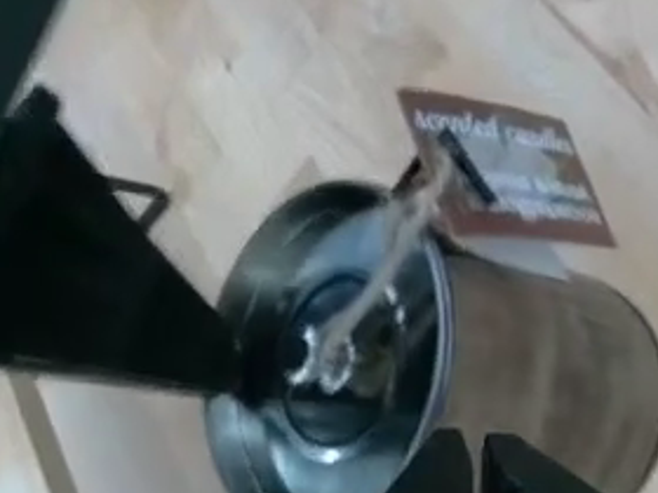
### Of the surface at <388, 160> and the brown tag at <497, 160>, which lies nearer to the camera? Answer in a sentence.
Between the surface at <388, 160> and the brown tag at <497, 160>, the lens is nearest to the brown tag at <497, 160>.

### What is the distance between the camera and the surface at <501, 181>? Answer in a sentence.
From where the picture was taken, the surface at <501, 181> is about 6.0 inches away.

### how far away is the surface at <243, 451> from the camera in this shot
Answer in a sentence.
Along the camera's viewing axis, the surface at <243, 451> is 6.8 inches out.

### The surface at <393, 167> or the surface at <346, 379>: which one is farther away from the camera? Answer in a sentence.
Between the surface at <393, 167> and the surface at <346, 379>, the one lying at greater depth is the surface at <393, 167>.

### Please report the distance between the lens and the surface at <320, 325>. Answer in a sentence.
The surface at <320, 325> is at a depth of 6.3 inches.

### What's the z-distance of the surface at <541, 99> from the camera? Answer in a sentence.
The distance between the camera and the surface at <541, 99> comes out to 13.5 inches.

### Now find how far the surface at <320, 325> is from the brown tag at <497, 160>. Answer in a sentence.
The surface at <320, 325> lies at a distance from the brown tag at <497, 160> of about 2.0 inches.

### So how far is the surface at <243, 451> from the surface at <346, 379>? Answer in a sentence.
Going straight from the surface at <243, 451> to the surface at <346, 379> covers 1.4 inches.

